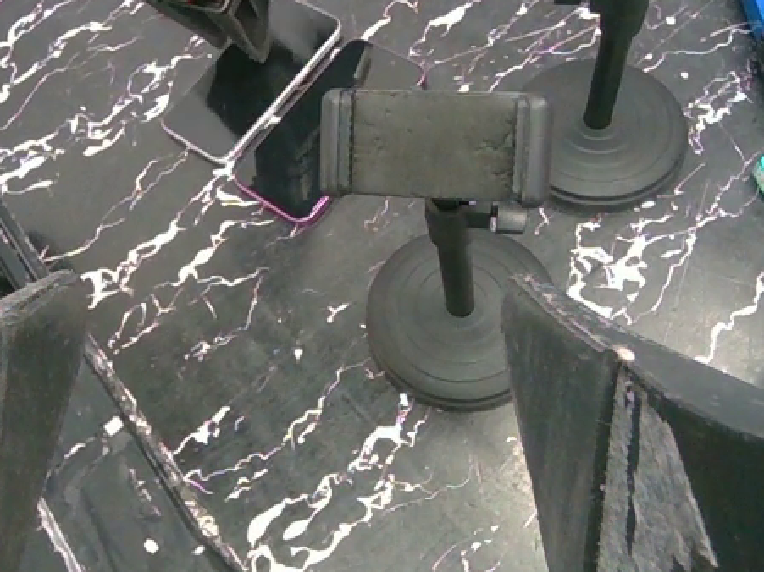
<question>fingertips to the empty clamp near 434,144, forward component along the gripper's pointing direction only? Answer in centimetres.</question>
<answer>8.8</answer>
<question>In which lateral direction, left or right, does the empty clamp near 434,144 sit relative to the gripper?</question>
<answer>right</answer>
